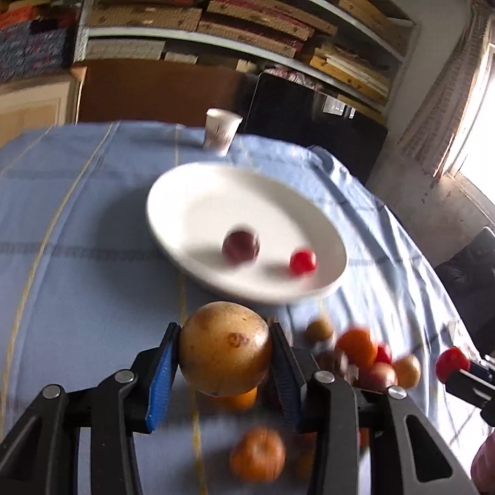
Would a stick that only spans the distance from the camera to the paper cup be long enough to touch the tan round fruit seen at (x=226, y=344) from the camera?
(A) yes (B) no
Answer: A
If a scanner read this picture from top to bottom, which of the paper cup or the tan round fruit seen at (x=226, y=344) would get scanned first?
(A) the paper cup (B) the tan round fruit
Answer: A
